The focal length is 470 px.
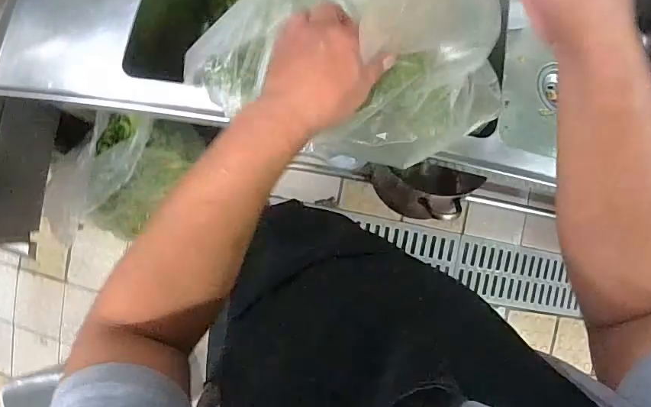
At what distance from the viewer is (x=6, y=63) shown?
0.56 m

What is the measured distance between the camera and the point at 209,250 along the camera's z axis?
0.32 m

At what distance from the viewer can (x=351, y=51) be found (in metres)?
0.37

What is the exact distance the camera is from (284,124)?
35.1 cm

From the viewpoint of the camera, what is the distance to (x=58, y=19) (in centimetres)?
56.8

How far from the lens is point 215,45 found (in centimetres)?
50.5
